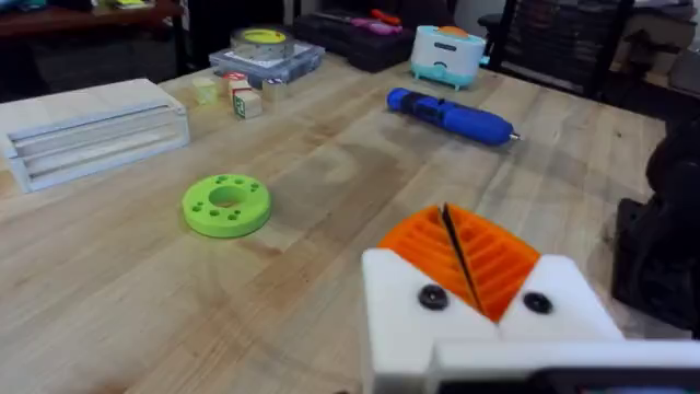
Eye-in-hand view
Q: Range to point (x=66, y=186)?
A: 430 mm, roughly.
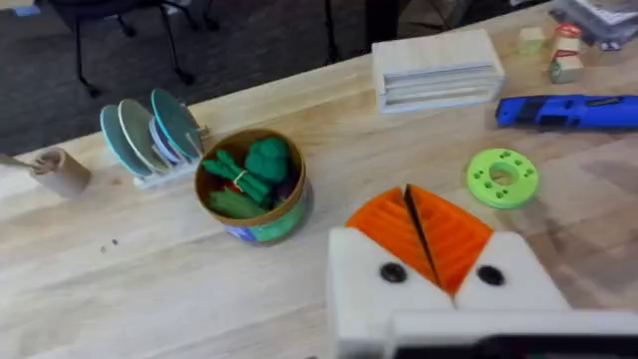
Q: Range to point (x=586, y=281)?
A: 424 mm, roughly.
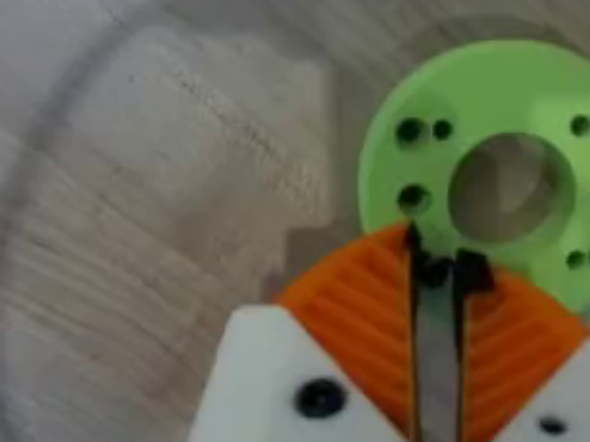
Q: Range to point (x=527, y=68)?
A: 192 mm, roughly.
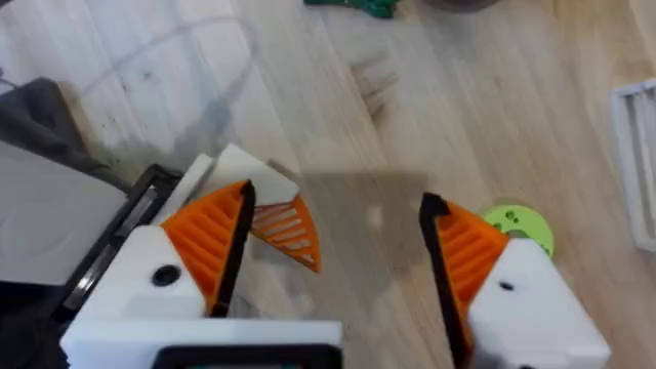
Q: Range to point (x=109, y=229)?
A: 210 mm, roughly.
